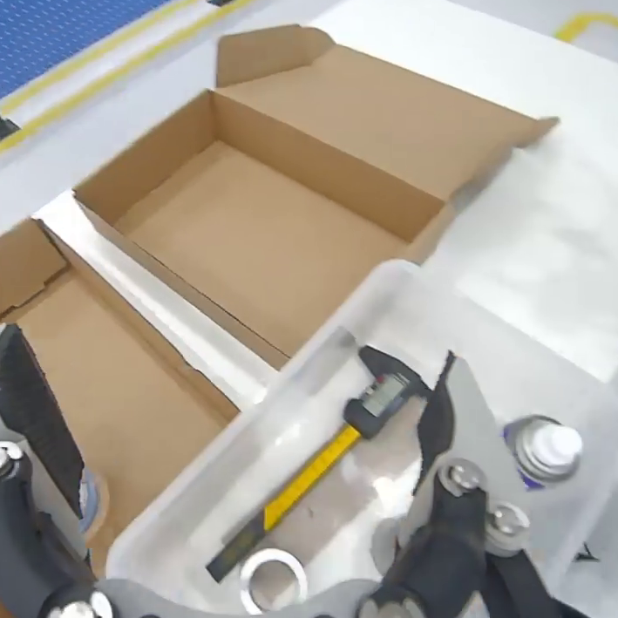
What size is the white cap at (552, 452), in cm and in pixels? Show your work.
Real size ≈ 2.7 cm
Endpoints: (550, 468), (558, 424)
Size in the image = √((558 − 550)² + (468 − 424)²) = 45 px
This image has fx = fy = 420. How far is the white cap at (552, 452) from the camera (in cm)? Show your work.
Depth = focal length × real size / size in the image = 420 × 2.7 / 45 = 25.2 cm
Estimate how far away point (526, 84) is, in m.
0.551
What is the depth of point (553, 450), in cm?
23.3
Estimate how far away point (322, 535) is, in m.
0.325
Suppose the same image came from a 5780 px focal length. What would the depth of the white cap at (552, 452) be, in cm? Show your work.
Depth = focal length × real size / size in the image = 5780 × 2.7 / 45 = 346.8 cm
